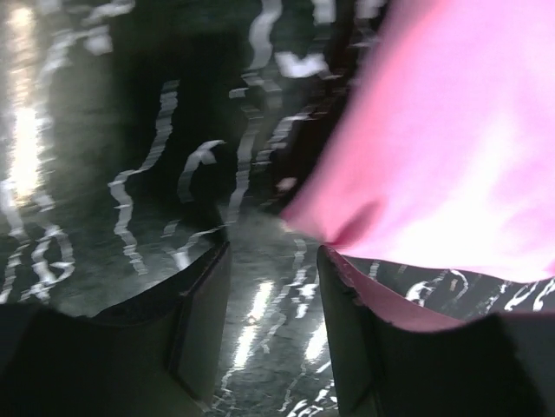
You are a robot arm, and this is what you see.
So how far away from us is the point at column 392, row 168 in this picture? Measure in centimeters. 12.4
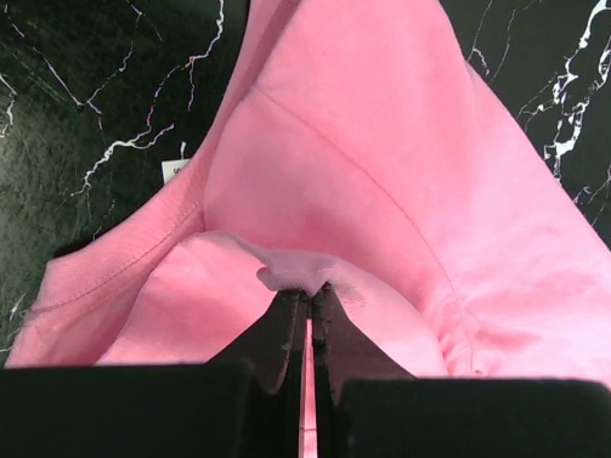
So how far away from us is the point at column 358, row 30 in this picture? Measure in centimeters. 19.6
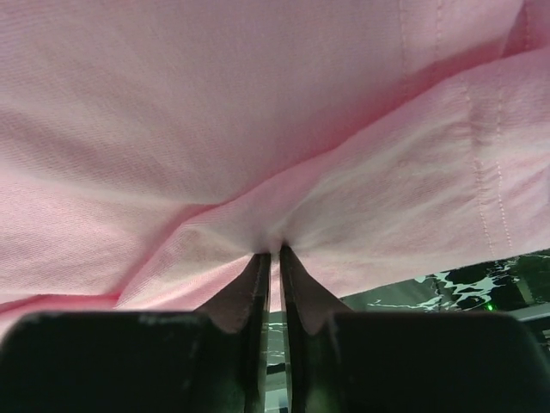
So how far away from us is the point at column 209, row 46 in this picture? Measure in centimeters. 6.8
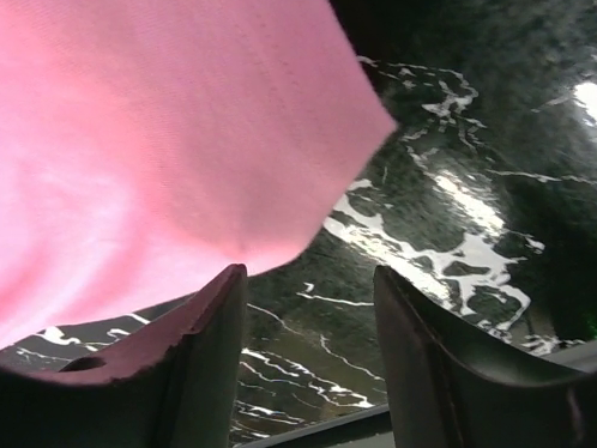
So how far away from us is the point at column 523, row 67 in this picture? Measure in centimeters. 11.4
